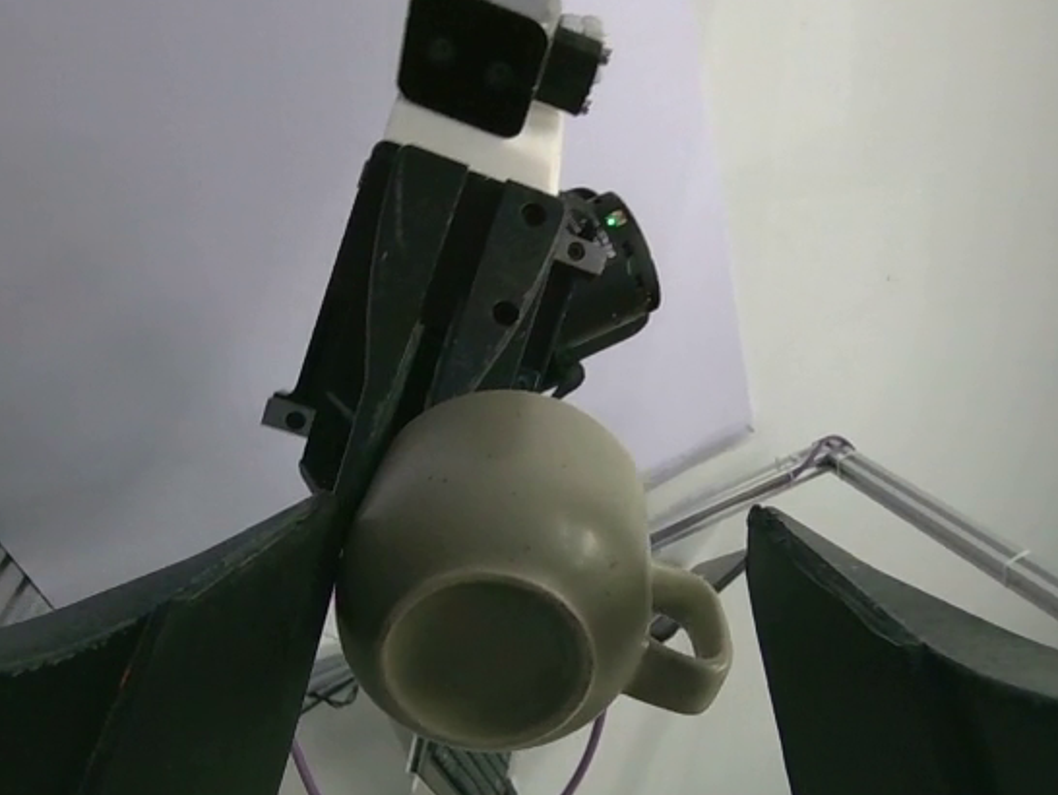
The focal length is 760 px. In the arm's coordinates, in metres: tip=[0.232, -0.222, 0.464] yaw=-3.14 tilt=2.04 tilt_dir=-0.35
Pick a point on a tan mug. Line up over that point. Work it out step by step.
Tan mug: at (502, 586)
Spot straight below the gripper: (540, 515)
Gap right in the image ~ 0.013 m (measured parallel to the ground, though from here the point appears left of the landing spot)
Gap up in the image ~ -0.020 m
Image right, in the arm's axes = (cos(yaw), sin(yaw)) = (cos(-3.14), sin(-3.14)) = (-1.000, -0.002)
Image up, in the arm's axes = (-sin(yaw), cos(yaw)) = (0.002, -1.000)
Move = gap right * image right + gap up * image up = 0.013 * (-1.000, -0.002) + (-0.020) * (0.002, -1.000) = (-0.013, 0.020) m
New position = tip + move = (0.232, -0.222) + (-0.013, 0.020) = (0.219, -0.202) m
Length of the move = sqrt((-0.013)**2 + 0.020**2) = 0.024 m
Already lined up (within 0.02 m)? 0.024 >= 0.02, so no
